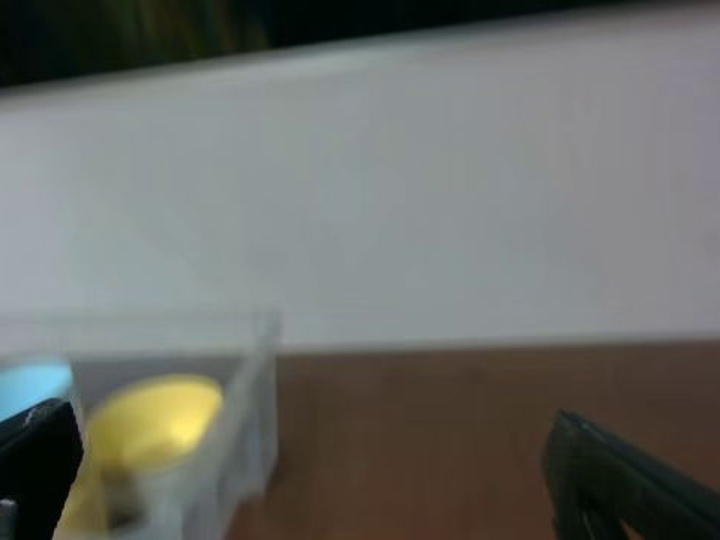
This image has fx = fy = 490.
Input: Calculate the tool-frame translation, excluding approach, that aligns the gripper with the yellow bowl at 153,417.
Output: left: 134 millimetres, down: 225 millimetres
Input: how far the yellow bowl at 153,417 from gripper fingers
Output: around 369 millimetres
